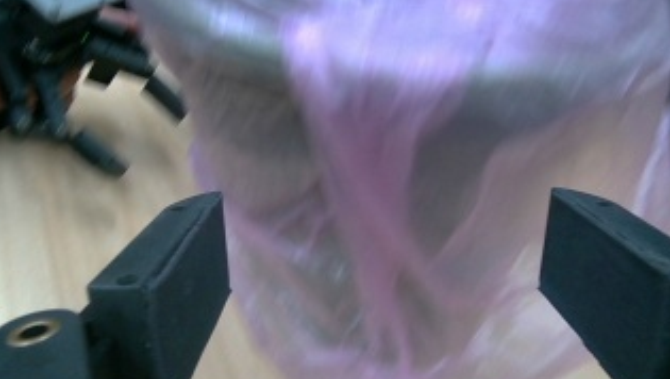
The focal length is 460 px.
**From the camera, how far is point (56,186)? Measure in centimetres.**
37

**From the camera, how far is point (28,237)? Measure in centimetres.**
33

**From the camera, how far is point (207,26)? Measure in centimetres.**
14

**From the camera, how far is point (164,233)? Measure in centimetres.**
8

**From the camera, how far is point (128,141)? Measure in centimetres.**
42

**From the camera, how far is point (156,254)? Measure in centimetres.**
7

